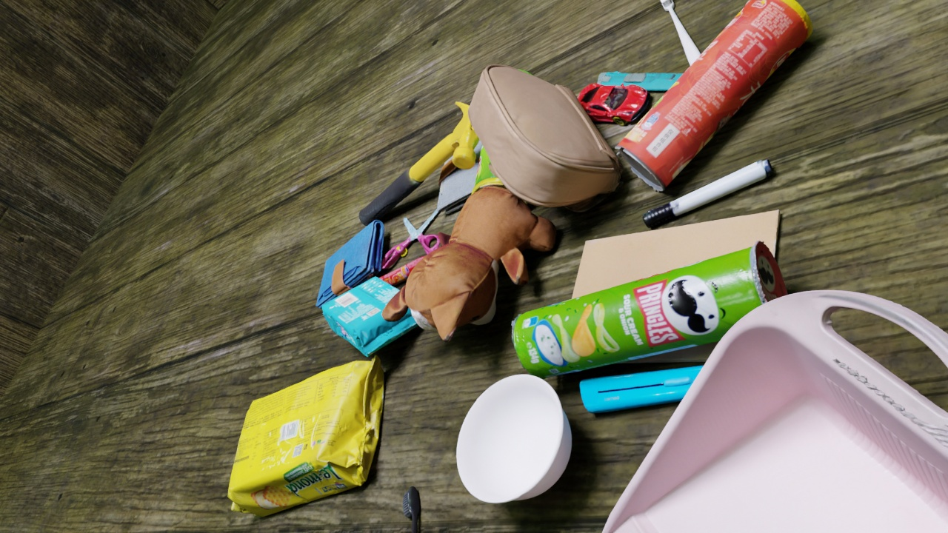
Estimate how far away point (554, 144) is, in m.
0.73
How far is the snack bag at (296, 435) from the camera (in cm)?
86.5
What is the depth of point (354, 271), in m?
1.02
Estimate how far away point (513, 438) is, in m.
0.59
